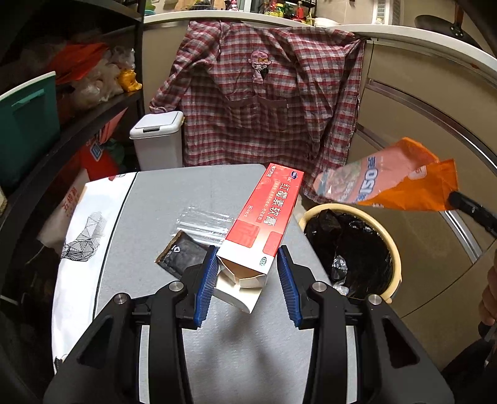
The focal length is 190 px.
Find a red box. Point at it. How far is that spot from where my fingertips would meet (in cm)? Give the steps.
Where the fingertips would meet: at (248, 251), depth ≈ 13.1 cm
Red box: at (247, 251), depth ≈ 11.3 cm
Forward = object depth - fingertip depth = 11.3 - 13.1 = -1.8 cm
Right of the fingertips ≈ -0.1 cm
Down from the fingertips ≈ -0.5 cm
Total distance = √(forward² + right² + down²) = √((-1.8)² + (-0.1)² + (-0.5)²) = 1.9 cm
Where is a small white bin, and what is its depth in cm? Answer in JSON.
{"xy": [156, 136], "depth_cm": 59.6}
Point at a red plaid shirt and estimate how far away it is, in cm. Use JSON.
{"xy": [263, 96], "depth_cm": 73.3}
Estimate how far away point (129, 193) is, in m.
0.373
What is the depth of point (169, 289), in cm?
7.2
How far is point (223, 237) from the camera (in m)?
0.321
